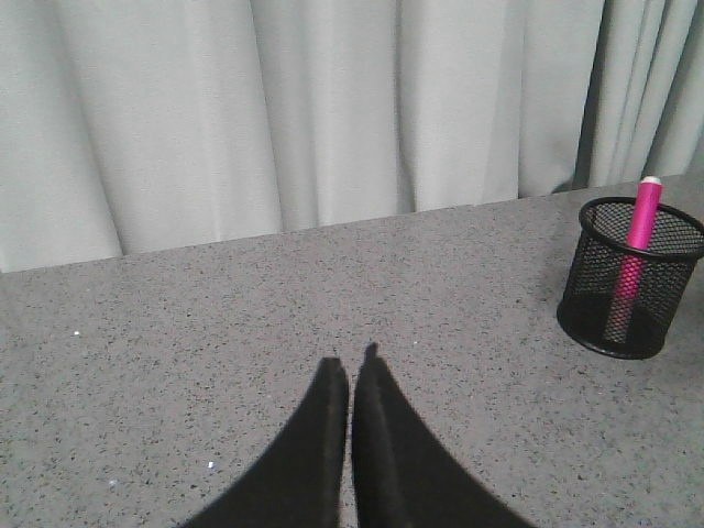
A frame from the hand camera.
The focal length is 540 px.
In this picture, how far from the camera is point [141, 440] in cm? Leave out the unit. 35.1
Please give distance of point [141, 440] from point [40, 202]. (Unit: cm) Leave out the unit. 24.6
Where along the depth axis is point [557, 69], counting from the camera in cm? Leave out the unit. 60.3
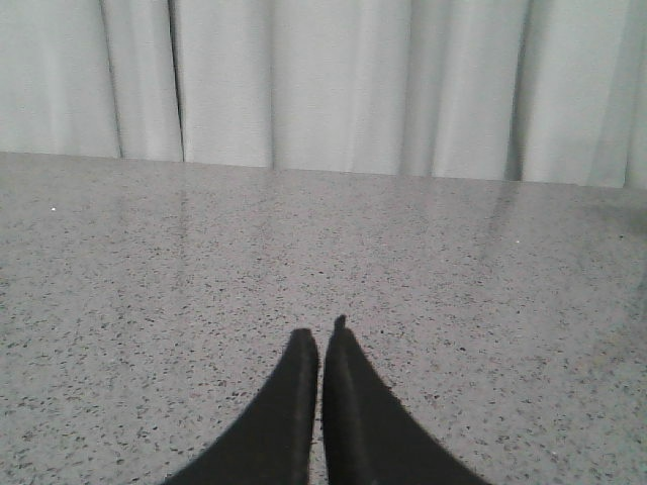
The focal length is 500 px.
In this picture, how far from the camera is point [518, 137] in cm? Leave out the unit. 63.7
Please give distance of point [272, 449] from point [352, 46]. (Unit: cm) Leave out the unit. 55.5
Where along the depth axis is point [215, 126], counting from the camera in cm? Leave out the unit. 58.7
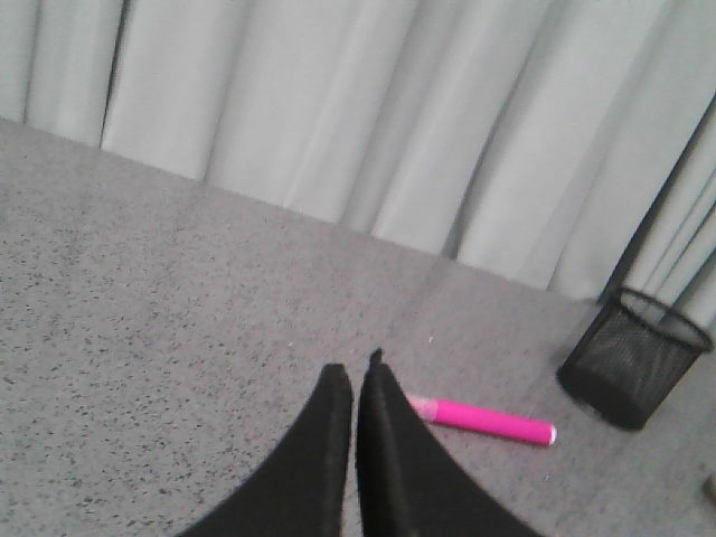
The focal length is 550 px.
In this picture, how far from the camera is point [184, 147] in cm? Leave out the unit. 57.8
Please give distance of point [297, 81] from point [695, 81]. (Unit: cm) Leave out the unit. 44.3
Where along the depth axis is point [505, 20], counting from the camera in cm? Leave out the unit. 54.5
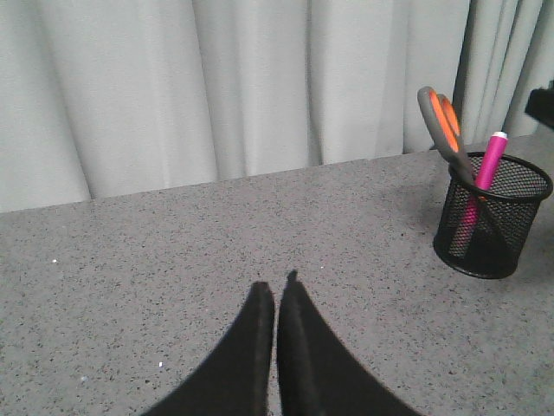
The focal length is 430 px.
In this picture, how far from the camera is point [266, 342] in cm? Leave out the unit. 8.2
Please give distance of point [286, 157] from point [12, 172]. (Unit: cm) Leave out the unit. 33.0
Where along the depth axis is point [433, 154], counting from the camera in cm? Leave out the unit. 64.3
